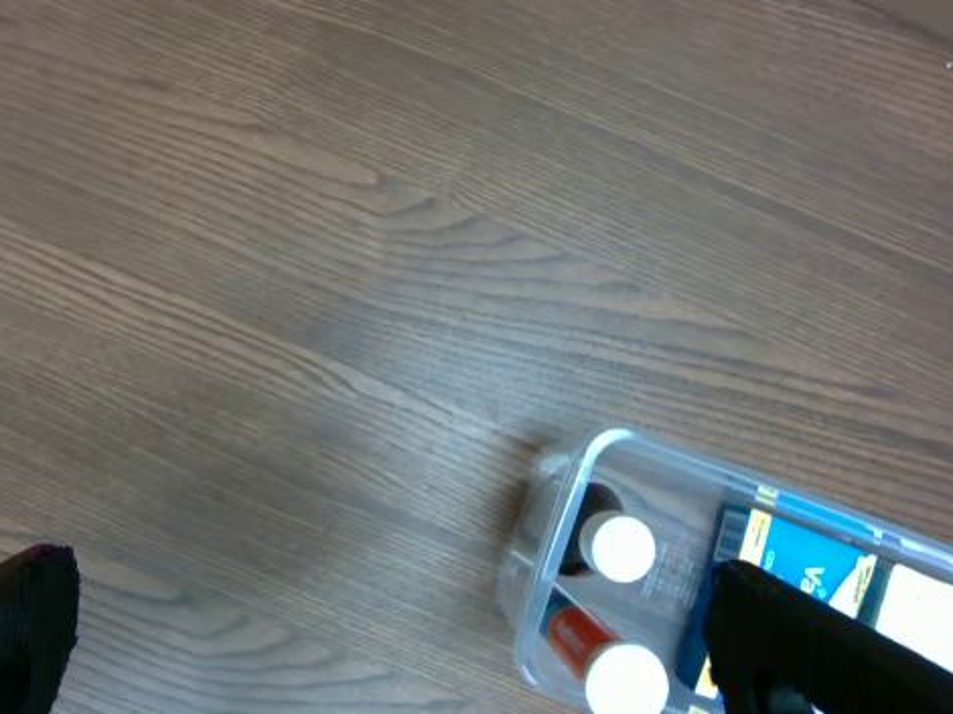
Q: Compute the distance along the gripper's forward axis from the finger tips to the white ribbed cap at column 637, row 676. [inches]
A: around 4 in
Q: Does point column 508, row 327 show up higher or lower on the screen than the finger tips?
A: higher
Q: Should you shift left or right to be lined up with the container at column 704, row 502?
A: right
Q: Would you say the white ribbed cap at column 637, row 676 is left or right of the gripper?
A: right
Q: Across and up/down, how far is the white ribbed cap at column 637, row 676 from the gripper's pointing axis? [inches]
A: 4 in right, then 7 in down
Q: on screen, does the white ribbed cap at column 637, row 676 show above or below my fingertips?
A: below
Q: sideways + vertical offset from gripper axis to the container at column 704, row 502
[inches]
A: 8 in right, then 8 in down
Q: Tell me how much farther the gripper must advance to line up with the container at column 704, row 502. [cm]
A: around 27 cm
